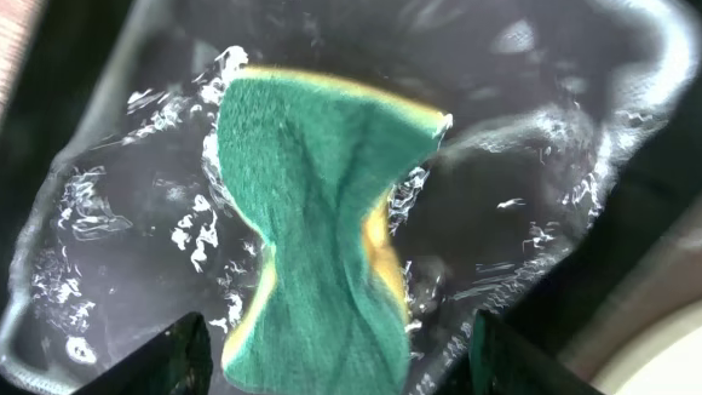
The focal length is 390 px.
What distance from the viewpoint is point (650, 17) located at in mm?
133

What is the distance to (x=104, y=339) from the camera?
157 mm

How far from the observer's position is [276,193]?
11.6cm

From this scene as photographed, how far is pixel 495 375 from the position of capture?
81 mm

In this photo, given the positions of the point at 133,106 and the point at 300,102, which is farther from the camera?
the point at 133,106

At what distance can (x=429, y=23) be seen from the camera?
129 mm

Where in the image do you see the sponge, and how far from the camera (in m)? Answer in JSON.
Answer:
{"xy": [316, 217], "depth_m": 0.119}

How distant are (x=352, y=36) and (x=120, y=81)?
7.9cm

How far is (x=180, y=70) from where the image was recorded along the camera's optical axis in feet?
0.420

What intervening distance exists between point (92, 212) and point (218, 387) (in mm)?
88

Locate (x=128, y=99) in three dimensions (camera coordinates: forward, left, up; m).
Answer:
(0.129, 0.075, 0.033)

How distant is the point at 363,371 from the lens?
141 mm

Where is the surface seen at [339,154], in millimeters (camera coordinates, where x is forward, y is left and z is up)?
(114, 3, 12)

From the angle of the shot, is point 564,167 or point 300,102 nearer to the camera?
point 300,102

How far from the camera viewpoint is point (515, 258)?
0.160m

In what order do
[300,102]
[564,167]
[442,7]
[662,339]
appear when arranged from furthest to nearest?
1. [662,339]
2. [564,167]
3. [442,7]
4. [300,102]

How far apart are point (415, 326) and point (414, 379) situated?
28 millimetres
